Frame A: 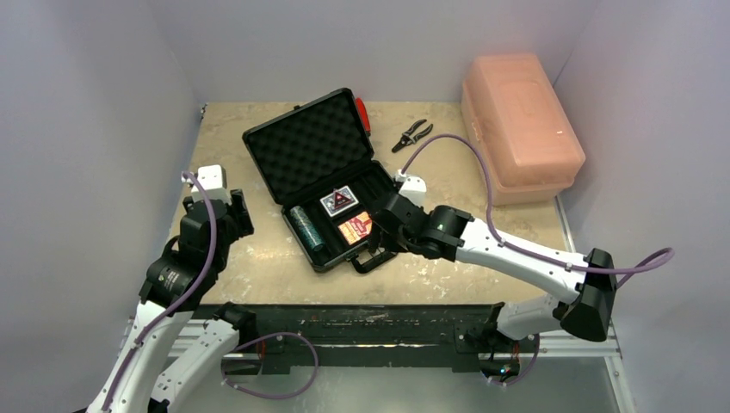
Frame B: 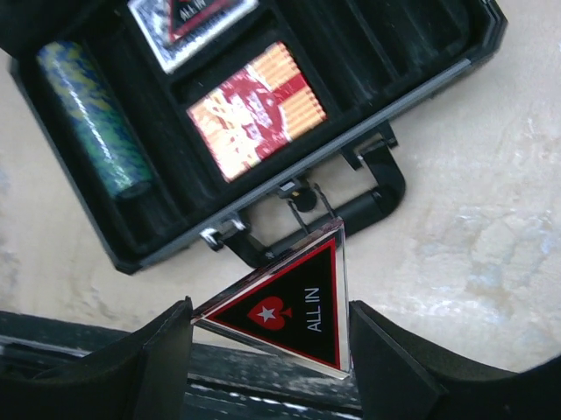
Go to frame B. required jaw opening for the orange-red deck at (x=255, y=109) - 89 millimetres
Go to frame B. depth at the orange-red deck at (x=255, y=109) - 283 millimetres
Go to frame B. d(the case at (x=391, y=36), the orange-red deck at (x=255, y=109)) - 110 millimetres
